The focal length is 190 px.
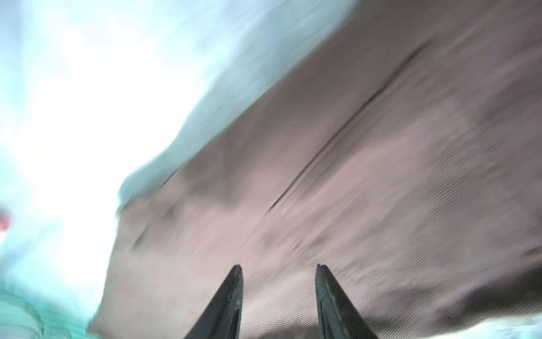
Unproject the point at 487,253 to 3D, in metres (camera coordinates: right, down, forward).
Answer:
(0.120, 0.047, 0.108)

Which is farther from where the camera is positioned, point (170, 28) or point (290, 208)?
point (290, 208)

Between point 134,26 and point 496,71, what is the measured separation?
0.581ft

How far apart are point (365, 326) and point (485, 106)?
100 mm

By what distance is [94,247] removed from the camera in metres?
0.271

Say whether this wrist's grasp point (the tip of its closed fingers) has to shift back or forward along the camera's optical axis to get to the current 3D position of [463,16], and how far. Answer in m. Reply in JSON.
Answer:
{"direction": "back", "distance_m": 0.020}

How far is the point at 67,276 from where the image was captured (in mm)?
373

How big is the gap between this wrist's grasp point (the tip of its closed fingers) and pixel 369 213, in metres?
0.068

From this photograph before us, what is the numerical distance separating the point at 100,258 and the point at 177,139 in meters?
0.289

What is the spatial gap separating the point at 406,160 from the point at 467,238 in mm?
58

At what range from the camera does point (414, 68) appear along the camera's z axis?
85mm

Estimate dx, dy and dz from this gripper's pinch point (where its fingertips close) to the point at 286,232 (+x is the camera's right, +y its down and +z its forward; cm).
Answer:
(0.8, -0.4, 5.0)

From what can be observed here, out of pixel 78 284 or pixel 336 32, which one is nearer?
pixel 336 32

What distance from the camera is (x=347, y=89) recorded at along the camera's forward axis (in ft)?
0.314

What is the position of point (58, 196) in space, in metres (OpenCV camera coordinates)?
(-0.256, 0.032, 0.221)

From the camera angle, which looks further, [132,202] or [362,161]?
[132,202]

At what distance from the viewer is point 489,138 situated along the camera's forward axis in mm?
90

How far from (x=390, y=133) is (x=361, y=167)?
0.074 ft

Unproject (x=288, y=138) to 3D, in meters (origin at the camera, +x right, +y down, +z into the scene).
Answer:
(0.007, -0.016, 0.115)

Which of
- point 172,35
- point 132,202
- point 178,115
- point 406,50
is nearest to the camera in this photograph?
point 406,50

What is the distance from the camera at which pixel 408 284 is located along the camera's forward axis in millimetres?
133

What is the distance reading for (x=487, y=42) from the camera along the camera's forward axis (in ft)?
0.250

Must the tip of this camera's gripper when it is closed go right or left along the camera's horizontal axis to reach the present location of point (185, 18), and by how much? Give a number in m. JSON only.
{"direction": "left", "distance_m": 0.047}

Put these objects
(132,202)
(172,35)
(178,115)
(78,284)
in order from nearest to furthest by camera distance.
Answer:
1. (172,35)
2. (178,115)
3. (132,202)
4. (78,284)

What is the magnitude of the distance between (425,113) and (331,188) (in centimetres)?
5.9

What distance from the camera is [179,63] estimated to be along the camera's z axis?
0.364ft

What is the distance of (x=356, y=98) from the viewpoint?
0.315 ft
